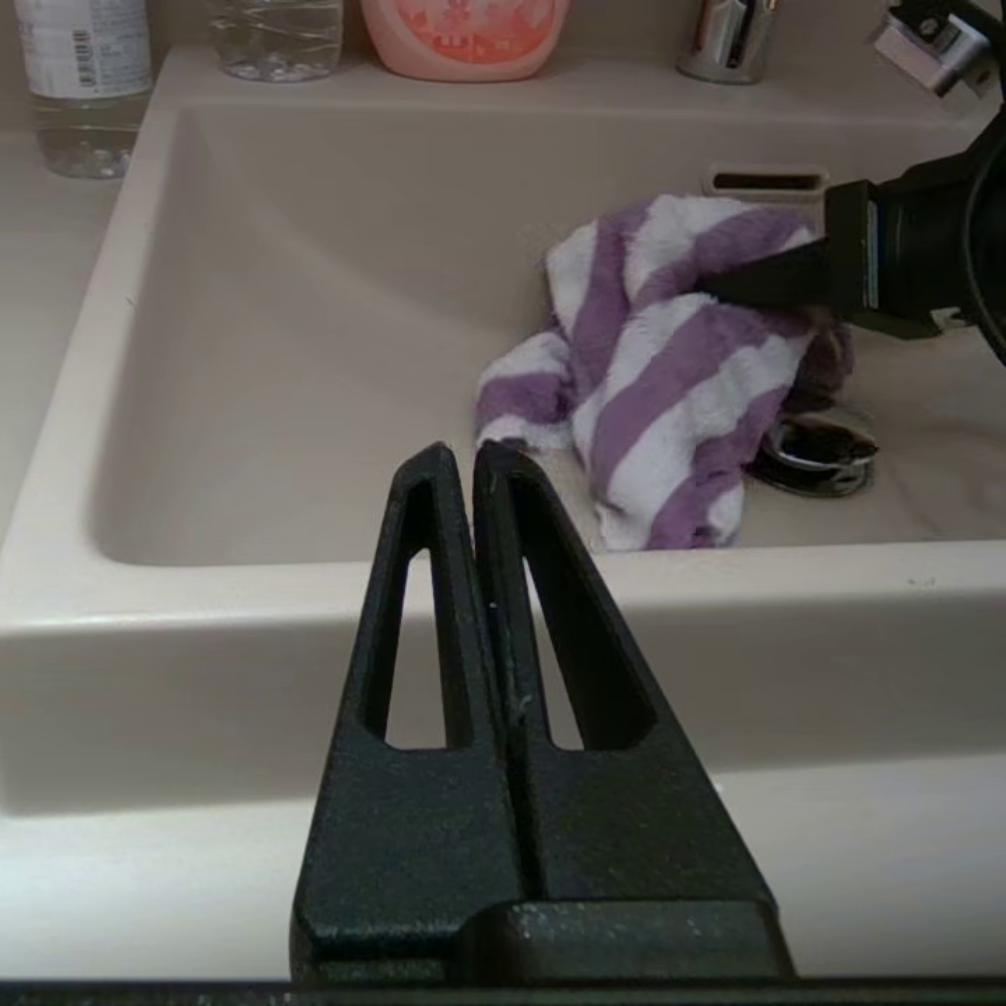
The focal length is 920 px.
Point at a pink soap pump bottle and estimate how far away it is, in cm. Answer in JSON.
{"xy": [447, 39], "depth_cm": 44.1}
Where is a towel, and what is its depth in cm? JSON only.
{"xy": [658, 375], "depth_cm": 36.7}
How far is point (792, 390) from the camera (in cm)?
42.3
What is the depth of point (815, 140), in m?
0.45
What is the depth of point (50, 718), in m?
0.17
